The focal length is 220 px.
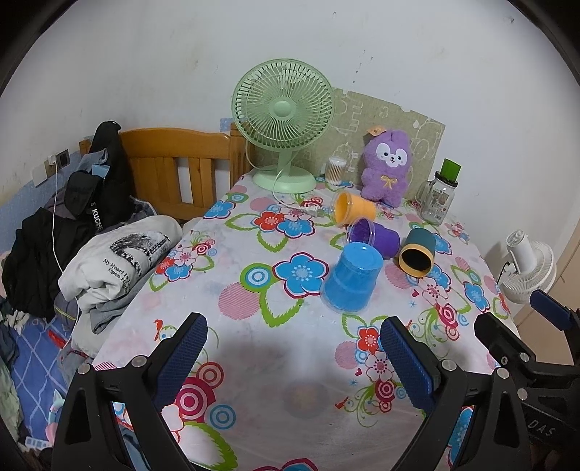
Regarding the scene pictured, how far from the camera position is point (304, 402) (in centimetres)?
19.4

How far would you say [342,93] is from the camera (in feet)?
1.638

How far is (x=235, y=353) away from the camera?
0.754 feet

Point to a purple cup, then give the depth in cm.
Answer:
[375, 237], 33.7 cm

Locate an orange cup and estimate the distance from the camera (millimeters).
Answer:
(353, 209), 414 millimeters

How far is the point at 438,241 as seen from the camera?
471 millimetres

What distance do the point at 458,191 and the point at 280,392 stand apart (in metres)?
0.787

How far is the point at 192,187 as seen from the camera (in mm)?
735

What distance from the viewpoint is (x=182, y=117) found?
1.951 ft

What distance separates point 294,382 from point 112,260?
17.43 inches

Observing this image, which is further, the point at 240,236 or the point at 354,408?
the point at 240,236

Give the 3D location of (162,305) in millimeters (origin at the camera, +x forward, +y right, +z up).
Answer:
(258, -173, -73)

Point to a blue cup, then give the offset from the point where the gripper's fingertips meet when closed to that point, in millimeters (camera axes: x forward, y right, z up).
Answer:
(352, 279), offset (126, 72, 2)

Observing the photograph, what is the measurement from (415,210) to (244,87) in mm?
563

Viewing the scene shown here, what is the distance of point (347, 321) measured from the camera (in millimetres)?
281

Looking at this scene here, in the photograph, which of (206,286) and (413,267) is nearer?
(206,286)

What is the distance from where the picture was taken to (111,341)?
198mm

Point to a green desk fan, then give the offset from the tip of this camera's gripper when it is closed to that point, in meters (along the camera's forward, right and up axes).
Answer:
(283, 123), offset (0.272, -0.017, 0.297)

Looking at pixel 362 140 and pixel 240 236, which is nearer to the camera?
pixel 240 236

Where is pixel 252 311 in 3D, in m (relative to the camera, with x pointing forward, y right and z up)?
(0.278, -0.051, -0.076)

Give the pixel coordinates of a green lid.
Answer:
(449, 170)

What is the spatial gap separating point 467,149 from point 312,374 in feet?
2.513

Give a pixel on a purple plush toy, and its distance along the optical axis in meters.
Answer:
[388, 167], 0.520 meters
